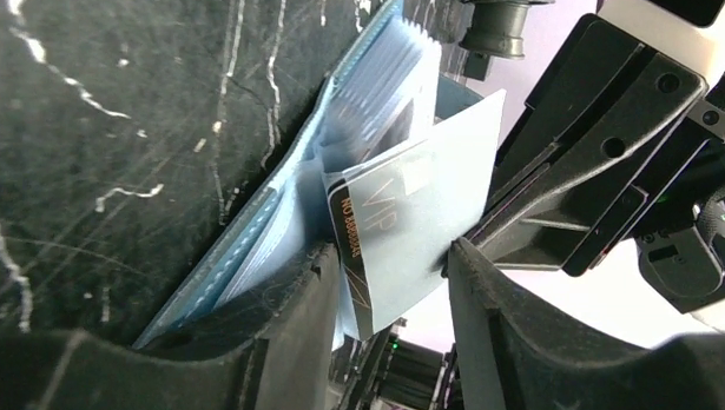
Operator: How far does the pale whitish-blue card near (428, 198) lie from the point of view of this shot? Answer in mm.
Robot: Roughly 148 millimetres from the viewpoint.
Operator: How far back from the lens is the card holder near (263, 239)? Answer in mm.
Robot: It's roughly 113 millimetres from the lens.
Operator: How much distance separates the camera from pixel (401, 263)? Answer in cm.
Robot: It's 16 centimetres away.
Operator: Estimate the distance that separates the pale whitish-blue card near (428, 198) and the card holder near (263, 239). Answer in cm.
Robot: It's about 5 centimetres.
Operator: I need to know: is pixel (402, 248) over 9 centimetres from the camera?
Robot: yes
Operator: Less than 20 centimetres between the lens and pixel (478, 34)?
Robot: no
